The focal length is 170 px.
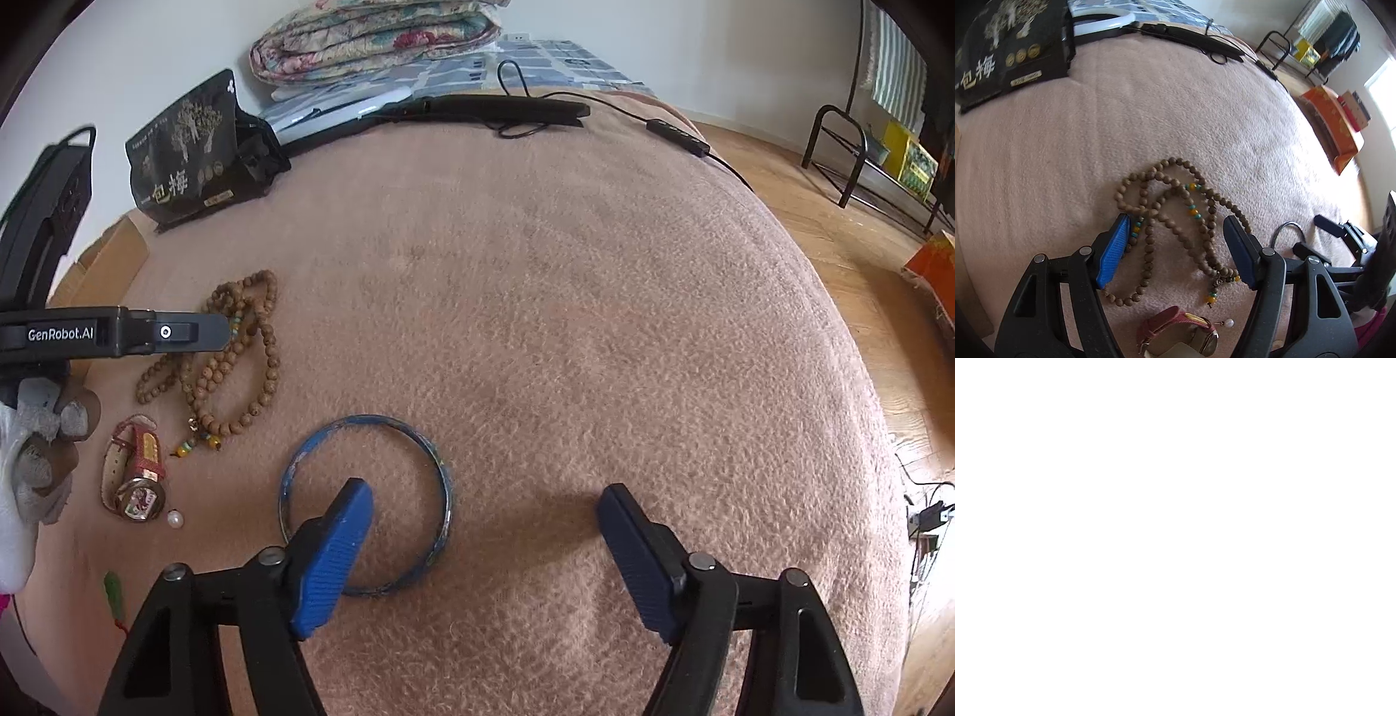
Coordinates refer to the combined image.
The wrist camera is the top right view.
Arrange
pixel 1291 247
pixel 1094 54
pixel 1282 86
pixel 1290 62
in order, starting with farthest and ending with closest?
pixel 1290 62 → pixel 1282 86 → pixel 1094 54 → pixel 1291 247

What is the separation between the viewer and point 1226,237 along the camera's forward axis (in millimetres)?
109

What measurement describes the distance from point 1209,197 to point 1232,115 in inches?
4.71

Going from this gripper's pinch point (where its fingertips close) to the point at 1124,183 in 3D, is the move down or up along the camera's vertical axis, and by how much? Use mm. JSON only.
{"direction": "up", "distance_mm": 28}

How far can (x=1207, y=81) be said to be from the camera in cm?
21.6

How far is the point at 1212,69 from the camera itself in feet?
0.78

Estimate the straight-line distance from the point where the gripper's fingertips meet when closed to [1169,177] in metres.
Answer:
0.03

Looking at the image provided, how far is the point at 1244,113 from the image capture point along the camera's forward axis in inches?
8.22

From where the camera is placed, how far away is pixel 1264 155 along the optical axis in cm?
18.8

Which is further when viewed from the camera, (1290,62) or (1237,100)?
(1290,62)

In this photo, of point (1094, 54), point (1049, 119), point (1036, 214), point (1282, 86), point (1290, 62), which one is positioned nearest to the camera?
point (1036, 214)

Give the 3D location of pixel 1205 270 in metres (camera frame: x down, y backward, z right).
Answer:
(0.075, -0.115, 0.023)

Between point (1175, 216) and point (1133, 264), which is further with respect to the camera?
point (1175, 216)

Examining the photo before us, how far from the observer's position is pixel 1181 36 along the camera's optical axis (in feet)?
0.78

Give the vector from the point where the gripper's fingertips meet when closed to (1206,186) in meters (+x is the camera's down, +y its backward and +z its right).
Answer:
(-0.024, -0.009, 0.026)

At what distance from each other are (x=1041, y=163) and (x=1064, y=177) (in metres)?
0.03

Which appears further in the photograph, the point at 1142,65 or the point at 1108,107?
the point at 1142,65

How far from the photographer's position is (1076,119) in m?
0.14

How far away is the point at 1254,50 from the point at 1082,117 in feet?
6.52

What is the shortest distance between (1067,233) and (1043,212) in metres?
0.03

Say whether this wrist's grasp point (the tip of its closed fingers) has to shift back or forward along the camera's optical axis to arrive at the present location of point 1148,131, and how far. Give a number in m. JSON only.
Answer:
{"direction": "forward", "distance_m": 0.023}

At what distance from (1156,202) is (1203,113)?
0.382 feet

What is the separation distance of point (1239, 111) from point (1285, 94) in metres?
0.21

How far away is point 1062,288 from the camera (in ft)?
0.27

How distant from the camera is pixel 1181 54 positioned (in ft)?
0.77

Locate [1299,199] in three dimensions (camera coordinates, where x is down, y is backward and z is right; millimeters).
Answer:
(35, -182, 165)

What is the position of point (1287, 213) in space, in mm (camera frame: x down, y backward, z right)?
(48, -167, 132)
